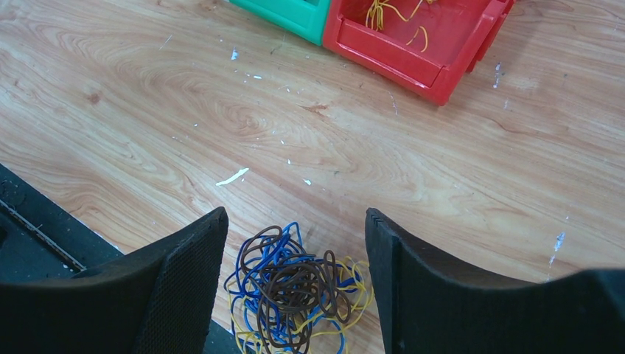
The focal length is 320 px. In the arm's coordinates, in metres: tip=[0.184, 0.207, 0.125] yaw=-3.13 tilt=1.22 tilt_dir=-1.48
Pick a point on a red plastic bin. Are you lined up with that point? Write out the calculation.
Red plastic bin: pixel (461, 22)
Where the gripper would land if lowered vertically: (331, 246)
Gap right in the image ≈ 0.125 m
Gap up in the image ≈ 0.198 m
Image right, in the arm's axes = (cos(yaw), sin(yaw)) = (cos(-3.13), sin(-3.13)) = (-1.000, -0.012)
Image up, in the arm's axes = (-sin(yaw), cos(yaw)) = (0.012, -1.000)
Move = gap right * image right + gap up * image up = 0.125 * (-1.000, -0.012) + 0.198 * (0.012, -1.000) = (-0.123, -0.200) m
Target = tip + move = (0.184, 0.207) + (-0.123, -0.200) = (0.061, 0.007) m
Distance to move = sqrt((-0.123)^2 + (-0.200)^2) = 0.235 m
Lined up (within 0.02 m)? 0.235 >= 0.02, so no
